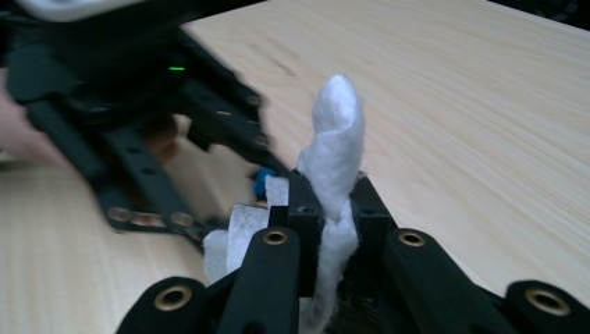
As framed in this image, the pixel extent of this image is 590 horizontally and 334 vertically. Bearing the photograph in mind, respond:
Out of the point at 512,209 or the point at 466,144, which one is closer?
the point at 512,209

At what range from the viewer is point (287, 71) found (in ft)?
1.037

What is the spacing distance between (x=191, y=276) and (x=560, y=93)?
13.58 inches

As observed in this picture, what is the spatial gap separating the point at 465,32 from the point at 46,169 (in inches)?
17.79

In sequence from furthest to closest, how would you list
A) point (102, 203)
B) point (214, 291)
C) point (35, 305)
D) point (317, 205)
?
point (35, 305), point (102, 203), point (317, 205), point (214, 291)

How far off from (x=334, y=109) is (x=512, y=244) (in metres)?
0.163

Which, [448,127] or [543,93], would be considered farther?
[543,93]

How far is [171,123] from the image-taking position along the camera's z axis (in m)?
0.166

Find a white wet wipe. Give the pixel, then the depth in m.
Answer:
(336, 149), 0.084 m

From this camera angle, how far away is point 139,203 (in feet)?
0.398

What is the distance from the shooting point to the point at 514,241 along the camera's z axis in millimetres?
179

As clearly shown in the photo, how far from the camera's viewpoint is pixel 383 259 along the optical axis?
76mm

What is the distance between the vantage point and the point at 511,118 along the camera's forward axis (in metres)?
0.254

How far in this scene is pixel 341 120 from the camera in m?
0.083

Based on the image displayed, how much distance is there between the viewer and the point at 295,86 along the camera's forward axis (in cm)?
29.7

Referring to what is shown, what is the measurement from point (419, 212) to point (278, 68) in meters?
0.208

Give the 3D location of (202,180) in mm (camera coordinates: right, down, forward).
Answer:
(-67, 10, 219)

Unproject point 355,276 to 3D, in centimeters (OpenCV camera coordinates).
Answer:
(1.6, 2.9, 7.9)
